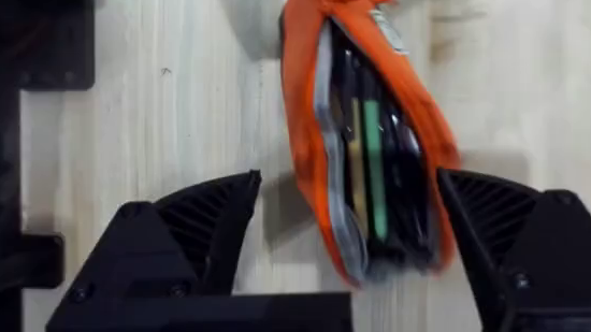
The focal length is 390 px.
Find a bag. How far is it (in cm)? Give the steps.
Position in the image: (373, 142)
Opposite edges: (289, 133), (435, 106)
Apparent size = sqrt((435 - 289)^2 + (133 - 106)^2) = 148 px
Physical size ≈ 9.8 cm
Depth = focal length * physical size / apparent size = 390 * 9.8 / 148 = 25.8 cm
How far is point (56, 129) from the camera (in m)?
0.350
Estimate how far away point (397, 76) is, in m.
0.224
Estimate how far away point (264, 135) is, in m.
0.330
